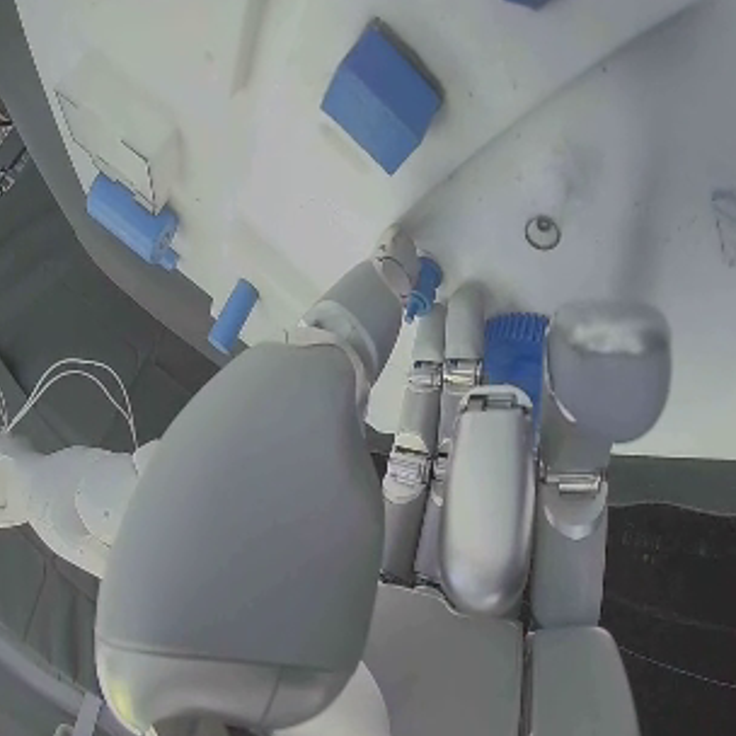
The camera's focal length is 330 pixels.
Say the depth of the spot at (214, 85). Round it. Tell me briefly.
That's 4 in.
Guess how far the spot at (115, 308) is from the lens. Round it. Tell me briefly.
Looks like 38 in.
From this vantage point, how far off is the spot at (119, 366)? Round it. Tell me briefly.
It's roughly 38 in from the lens.
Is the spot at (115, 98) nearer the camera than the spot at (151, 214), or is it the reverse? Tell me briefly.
The spot at (115, 98) is closer to the camera.
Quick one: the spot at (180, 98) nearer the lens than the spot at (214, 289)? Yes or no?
Yes.
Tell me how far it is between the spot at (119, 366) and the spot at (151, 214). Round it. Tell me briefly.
I'd say 43 in.
